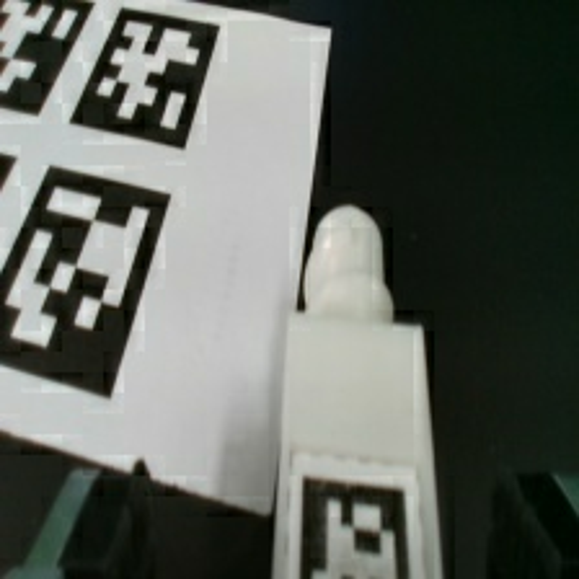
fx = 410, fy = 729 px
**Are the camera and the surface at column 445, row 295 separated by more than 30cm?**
no

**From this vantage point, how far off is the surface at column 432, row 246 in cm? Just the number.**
13.9

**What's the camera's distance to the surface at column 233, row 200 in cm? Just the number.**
14.5

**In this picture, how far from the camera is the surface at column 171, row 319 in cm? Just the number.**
12.7

